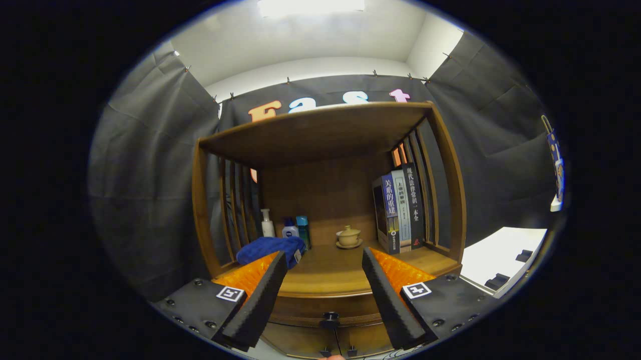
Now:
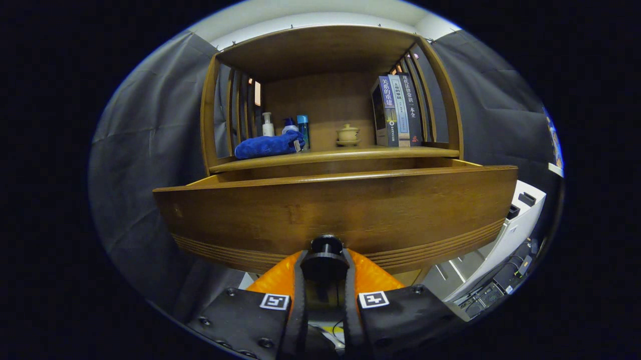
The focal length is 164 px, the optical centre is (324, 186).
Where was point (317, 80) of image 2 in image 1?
[315, 169]
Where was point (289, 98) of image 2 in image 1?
[286, 190]
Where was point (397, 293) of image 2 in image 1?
on the gripper
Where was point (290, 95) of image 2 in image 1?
[288, 187]
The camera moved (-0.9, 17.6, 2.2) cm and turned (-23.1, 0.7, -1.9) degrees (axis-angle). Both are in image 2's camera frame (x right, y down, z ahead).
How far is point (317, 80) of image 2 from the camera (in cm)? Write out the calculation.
In image 1: (315, 169)
Lens distortion: too large to triangulate
Depth by eye ≈ 54.2 cm
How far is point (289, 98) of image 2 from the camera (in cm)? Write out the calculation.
In image 1: (286, 190)
Lens distortion: too large to triangulate
Depth by eye ≈ 57.8 cm
